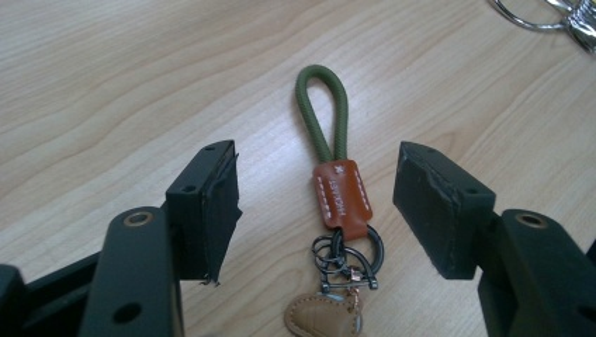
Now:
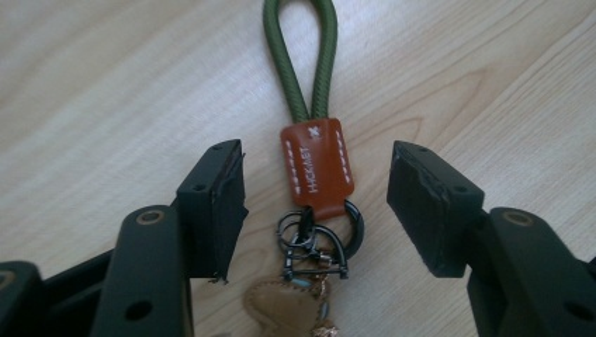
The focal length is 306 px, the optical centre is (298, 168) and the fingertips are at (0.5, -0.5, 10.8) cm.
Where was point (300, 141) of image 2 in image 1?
[329, 175]
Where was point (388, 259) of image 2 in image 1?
[406, 277]
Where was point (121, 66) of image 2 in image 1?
[186, 123]
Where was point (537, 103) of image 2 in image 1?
[496, 155]
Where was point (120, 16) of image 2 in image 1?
[188, 88]
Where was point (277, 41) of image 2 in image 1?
[306, 106]
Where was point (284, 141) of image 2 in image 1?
[316, 176]
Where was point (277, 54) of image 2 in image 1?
[307, 114]
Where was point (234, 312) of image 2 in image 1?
[275, 330]
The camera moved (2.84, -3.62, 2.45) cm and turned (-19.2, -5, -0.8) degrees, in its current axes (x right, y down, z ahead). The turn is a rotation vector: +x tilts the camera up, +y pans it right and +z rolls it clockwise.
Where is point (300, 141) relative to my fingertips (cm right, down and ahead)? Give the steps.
Same point in image 1: (329, 175)
Lens distortion: small
Corrected for the turn = (329, 175) rotated by (19.2, 5, 0.8) degrees = (359, 69)
Shift in y = 69 - 141 = -72 px
Pixels from centre = 69 - 168 = -99 px
Depth = (focal length · move down - pixels from centre · move ahead) / shift = (306 · (-3.62) - (-99) · 2.45) / (-72) = (-1107.72 - (-242.55)) / (-72) = -865.17 / (-72) = 12.0 cm
Right of the camera = (x - centre x) · depth / focal length = (300 - 298) · 12.0 / 306 = 0.1 cm
Down from the camera = (y - centre y) · depth / focal length = (141 - 168) · 12.0 / 306 = -1.1 cm
Offset = (right, down, depth) - fingertips = (0.1, -1.1, 12.0) - (0.5, -0.5, 10.8) = (-0.4, -0.6, 1.2) cm
Between the fingers? maybe
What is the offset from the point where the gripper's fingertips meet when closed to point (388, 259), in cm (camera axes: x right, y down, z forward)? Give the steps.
Same point in image 1: (406, 277)
Lens distortion: small
Corrected for the turn = (406, 277) rotated by (19.2, 5, 0.8) degrees = (429, 173)
Shift in y = 173 - 259 = -86 px
Pixels from centre = 173 - 168 = 5 px
Depth = (focal length · move down - pixels from centre · move ahead) / shift = (306 · (-3.62) - 5 · 2.45) / (-86) = (-1107.72 - 12.25) / (-86) = -1119.97 / (-86) = 13.0 cm
Right of the camera = (x - centre x) · depth / focal length = (388 - 298) · 13.0 / 306 = 3.8 cm
Down from the camera = (y - centre y) · depth / focal length = (259 - 168) · 13.0 / 306 = 3.9 cm
Offset = (right, down, depth) - fingertips = (3.8, 3.9, 13.0) - (0.5, -0.5, 10.8) = (3.3, 4.4, 2.2) cm
Between the fingers? no
